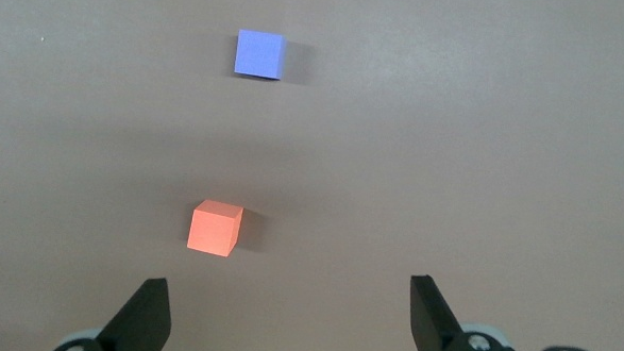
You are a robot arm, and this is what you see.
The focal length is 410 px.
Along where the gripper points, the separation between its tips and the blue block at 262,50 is 42 cm.
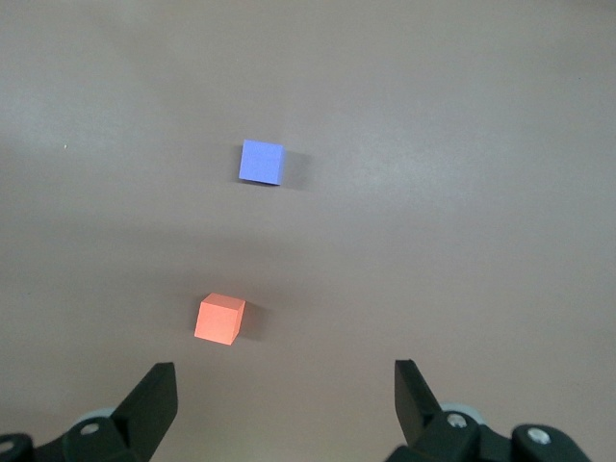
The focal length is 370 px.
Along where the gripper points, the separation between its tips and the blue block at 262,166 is 42 cm.
